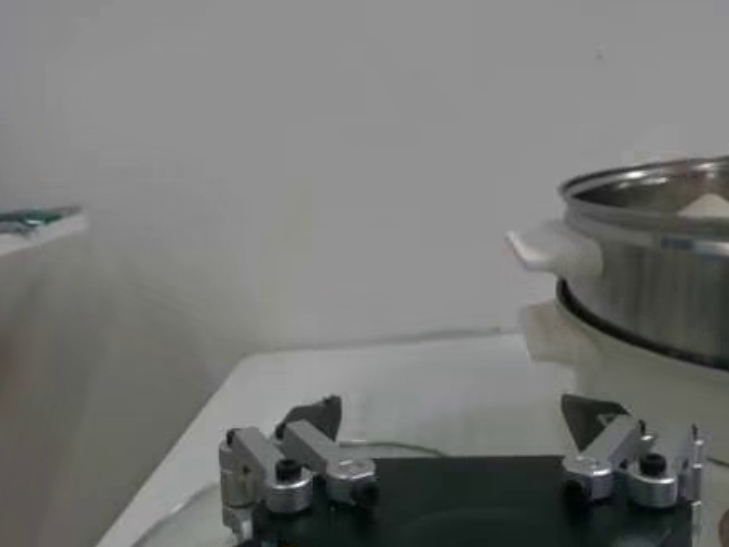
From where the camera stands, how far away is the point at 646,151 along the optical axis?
613mm

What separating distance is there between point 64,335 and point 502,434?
1.964 ft

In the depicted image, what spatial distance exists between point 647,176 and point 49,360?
0.770m

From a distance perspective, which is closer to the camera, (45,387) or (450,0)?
(450,0)

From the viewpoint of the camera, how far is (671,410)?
27.0cm

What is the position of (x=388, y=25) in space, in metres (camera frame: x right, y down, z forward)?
(0.028, -0.276, 0.613)

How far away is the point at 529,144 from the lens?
0.629 meters

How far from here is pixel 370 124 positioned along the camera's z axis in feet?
2.119

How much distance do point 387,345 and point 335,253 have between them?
0.438ft

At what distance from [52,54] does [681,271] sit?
0.705m

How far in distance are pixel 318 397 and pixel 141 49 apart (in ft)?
1.449

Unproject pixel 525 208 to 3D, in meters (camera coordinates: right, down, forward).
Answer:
(0.196, -0.079, 0.650)

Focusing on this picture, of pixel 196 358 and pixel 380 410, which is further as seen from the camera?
pixel 196 358

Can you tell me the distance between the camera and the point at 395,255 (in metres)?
0.686

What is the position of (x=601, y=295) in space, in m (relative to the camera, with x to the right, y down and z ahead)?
(0.134, 0.012, 0.298)

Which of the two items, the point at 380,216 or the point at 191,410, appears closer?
the point at 380,216

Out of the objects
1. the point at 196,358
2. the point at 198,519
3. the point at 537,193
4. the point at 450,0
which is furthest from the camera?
the point at 196,358

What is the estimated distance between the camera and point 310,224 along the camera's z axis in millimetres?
688

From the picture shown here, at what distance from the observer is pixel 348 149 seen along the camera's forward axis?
2.157ft

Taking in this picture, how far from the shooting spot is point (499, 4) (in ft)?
1.937

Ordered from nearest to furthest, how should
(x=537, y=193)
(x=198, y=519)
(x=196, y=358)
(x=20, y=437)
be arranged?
(x=198, y=519) → (x=537, y=193) → (x=196, y=358) → (x=20, y=437)

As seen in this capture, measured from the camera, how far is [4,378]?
2.628 ft

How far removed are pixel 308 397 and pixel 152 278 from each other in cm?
28.1
